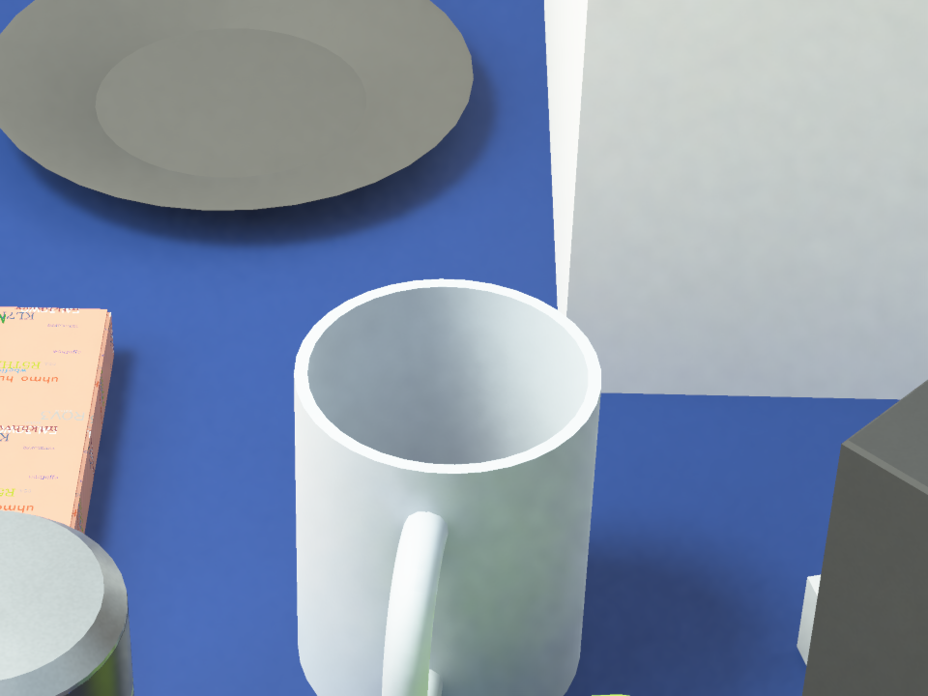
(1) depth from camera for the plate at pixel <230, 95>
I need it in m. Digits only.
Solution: 0.84
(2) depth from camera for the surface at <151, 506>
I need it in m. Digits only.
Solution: 0.70
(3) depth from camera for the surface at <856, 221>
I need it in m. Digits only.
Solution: 0.70
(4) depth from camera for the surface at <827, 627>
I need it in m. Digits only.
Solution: 0.48
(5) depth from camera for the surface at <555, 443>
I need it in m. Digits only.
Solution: 0.59
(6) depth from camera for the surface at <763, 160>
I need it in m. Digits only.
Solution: 0.69
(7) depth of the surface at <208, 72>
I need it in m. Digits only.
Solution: 0.85
